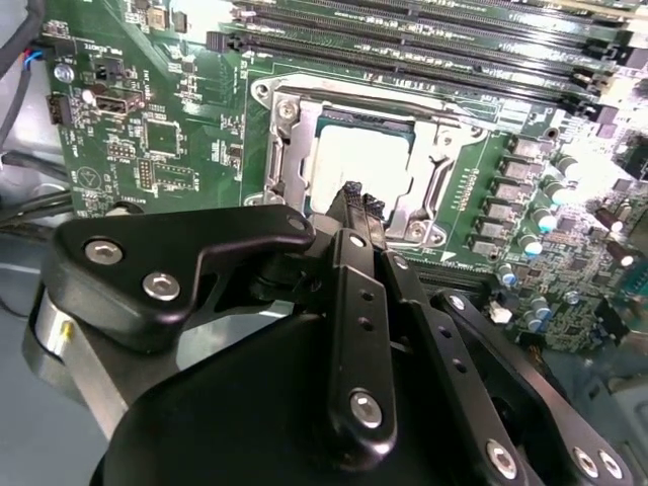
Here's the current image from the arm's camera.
Does the camera see pixel (615, 353) at a greater distance than the cpu cover at (438, 167)? True or false?

true

Can you tell how far pixel (252, 379) is from the camera in cm?

Depth: 6.8 cm.

How far does the camera sit from pixel (597, 82) in cm?

Approximately 14.9 cm.

What is the Euclidean distance between pixel (605, 338) and the cpu cover at (438, 167) in cm?

I get 14.5 cm.

What margin of depth does pixel (605, 338) have over pixel (250, 103) in cm?

It's 4.7 cm deeper.

Give the depth of pixel (168, 255) relative to the camera. [cm]

7.9 cm.

Depth to pixel (404, 100), please. [cm]

Roughly 16.7 cm.

Between pixel (597, 82) and pixel (615, 353), how far is it in cm?

About 15.0 cm.

